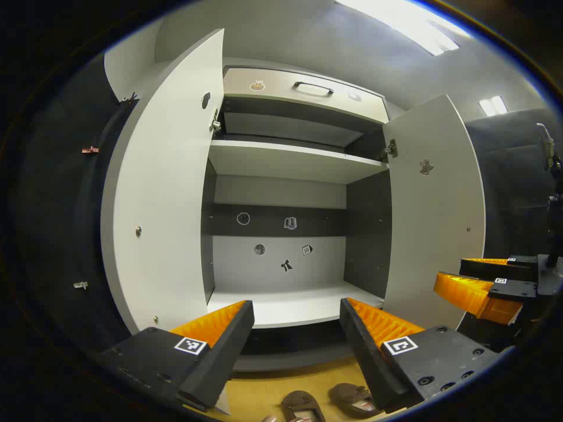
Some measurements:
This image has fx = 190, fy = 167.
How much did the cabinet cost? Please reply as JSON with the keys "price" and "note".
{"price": null, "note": "The cabinet's price can't be told from the photo."}
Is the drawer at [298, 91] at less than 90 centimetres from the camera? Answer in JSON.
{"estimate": true}
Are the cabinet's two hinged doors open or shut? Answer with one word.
Open
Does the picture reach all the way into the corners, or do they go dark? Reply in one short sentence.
The corners go dark, leaving a rounded view.
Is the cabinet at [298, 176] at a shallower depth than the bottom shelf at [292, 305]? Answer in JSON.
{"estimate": false}
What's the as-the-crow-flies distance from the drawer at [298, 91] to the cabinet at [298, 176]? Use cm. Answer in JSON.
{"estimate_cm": 32.6}
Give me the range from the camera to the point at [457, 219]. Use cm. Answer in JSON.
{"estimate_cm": 24.6}
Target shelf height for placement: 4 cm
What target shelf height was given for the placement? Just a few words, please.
4 cm
